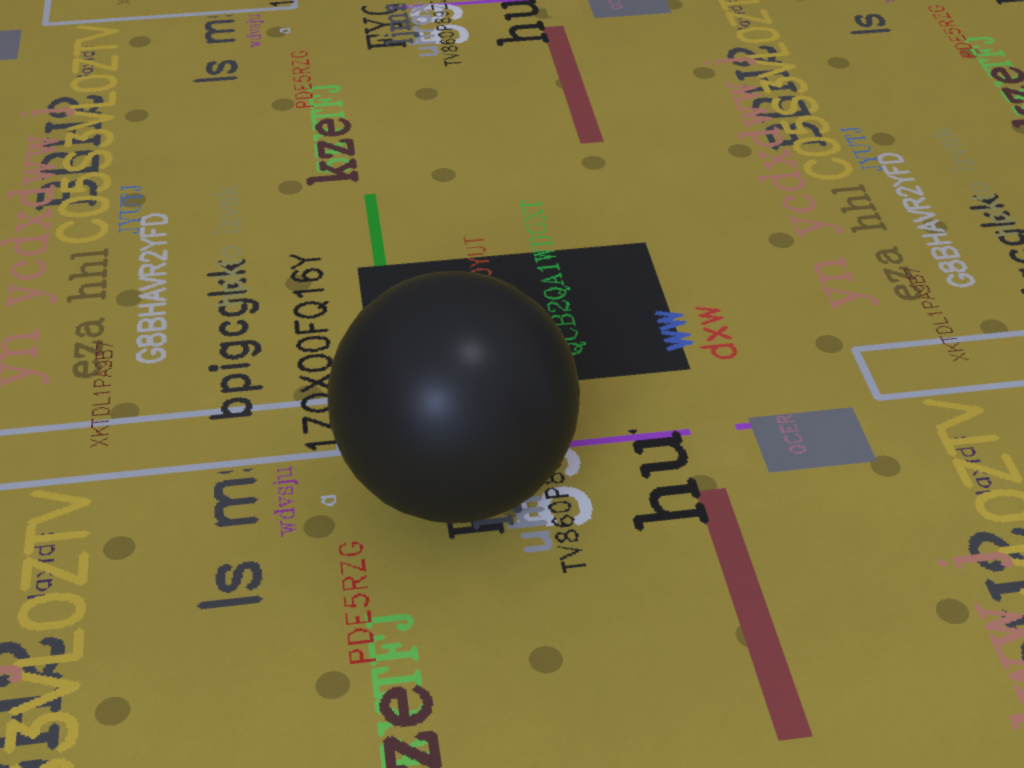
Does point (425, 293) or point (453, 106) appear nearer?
point (425, 293)

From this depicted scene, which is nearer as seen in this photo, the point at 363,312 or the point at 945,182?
the point at 363,312

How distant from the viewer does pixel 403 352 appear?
249 mm

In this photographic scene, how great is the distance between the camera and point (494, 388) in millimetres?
248

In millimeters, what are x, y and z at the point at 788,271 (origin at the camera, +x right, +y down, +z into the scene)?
(58, -23, 329)

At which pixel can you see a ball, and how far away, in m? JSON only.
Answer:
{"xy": [453, 397], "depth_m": 0.247}

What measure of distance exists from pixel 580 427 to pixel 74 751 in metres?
0.107

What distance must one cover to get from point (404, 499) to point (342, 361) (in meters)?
0.025

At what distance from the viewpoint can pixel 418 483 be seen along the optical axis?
0.828ft

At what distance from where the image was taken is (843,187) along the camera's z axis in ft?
1.153

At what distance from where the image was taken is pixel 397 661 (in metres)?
0.253

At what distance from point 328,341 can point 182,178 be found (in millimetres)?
67

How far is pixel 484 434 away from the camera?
0.248 meters

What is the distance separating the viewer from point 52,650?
0.254 meters

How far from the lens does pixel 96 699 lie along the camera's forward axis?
247mm

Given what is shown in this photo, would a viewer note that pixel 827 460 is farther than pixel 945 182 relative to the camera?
No

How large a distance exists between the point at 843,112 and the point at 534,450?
0.527 feet

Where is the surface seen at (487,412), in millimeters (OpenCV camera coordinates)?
(-4, 4, 248)
